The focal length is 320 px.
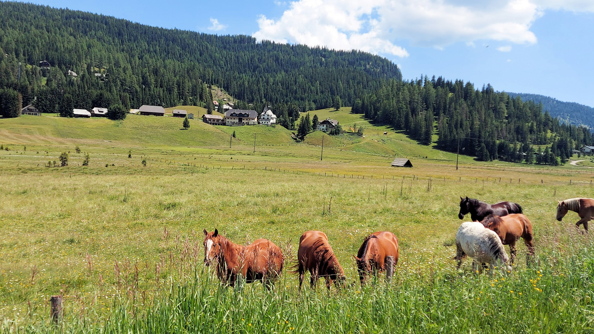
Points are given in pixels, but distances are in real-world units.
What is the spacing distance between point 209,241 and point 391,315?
3859 mm

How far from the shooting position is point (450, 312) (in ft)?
16.5

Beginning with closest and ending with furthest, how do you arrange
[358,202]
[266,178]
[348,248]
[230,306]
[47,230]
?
[230,306], [348,248], [47,230], [358,202], [266,178]

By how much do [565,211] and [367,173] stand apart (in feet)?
144

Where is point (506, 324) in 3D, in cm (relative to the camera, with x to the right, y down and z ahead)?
(320, 241, 480)

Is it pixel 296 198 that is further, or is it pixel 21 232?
pixel 296 198

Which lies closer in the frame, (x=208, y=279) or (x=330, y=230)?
(x=208, y=279)

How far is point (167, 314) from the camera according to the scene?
430cm

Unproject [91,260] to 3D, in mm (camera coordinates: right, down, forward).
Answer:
(-2893, 1325, 4623)

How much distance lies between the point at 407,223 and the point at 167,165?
146 feet

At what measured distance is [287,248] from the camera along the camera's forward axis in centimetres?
567

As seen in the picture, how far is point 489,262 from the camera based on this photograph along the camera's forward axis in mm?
8894

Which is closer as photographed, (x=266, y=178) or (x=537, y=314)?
(x=537, y=314)

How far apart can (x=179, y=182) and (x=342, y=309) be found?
3039 centimetres

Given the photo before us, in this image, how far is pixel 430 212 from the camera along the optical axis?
66.7 ft

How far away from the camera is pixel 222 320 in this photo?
4.39 meters

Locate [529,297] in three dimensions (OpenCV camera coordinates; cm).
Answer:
(396, 223, 534)

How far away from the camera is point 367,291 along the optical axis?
594 centimetres

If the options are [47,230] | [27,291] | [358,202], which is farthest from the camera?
[358,202]

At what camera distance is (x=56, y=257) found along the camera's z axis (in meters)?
12.4

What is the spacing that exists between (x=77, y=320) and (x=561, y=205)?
59.3ft

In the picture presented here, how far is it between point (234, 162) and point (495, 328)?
6386cm

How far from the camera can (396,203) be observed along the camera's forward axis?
23185mm
